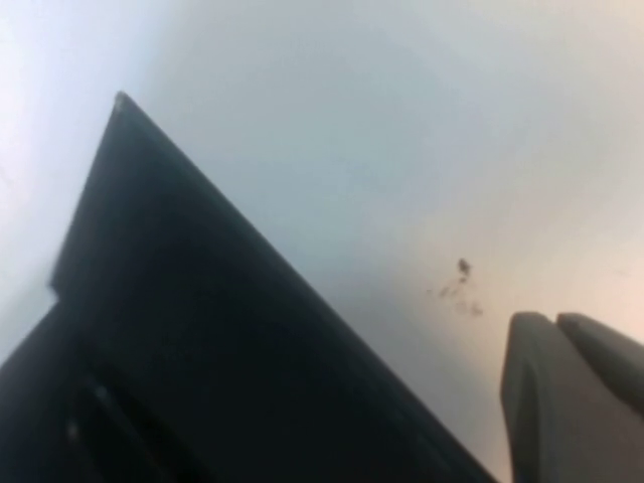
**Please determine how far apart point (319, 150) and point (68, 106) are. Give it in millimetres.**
approx. 85 millimetres

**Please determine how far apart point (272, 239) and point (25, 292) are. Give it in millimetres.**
approx. 88 millimetres

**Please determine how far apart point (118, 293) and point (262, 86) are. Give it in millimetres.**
approx. 73 millimetres

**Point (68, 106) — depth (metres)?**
approx. 0.197 metres

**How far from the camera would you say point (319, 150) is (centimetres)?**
approx. 17.6 centimetres

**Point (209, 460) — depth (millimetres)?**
approx. 155 millimetres

